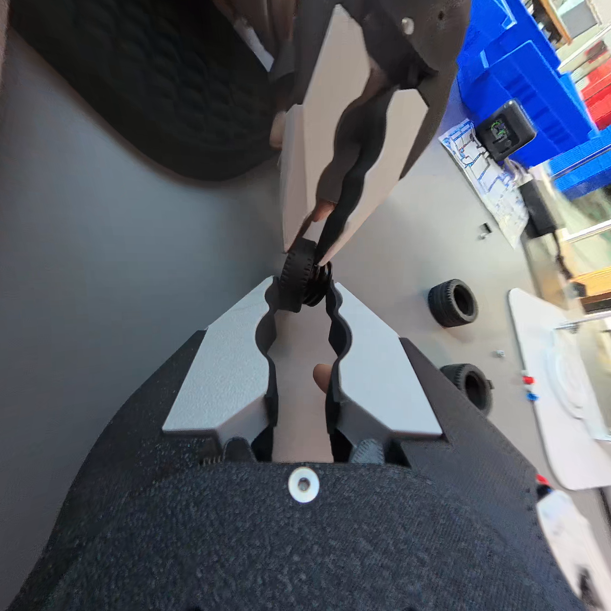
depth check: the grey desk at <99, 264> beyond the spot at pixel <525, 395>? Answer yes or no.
No.
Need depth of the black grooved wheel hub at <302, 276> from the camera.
5 inches.
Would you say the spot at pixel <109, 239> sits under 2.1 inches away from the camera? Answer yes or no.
No.
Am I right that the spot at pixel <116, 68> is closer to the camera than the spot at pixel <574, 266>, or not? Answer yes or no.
Yes.
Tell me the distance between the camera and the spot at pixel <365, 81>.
5 inches.
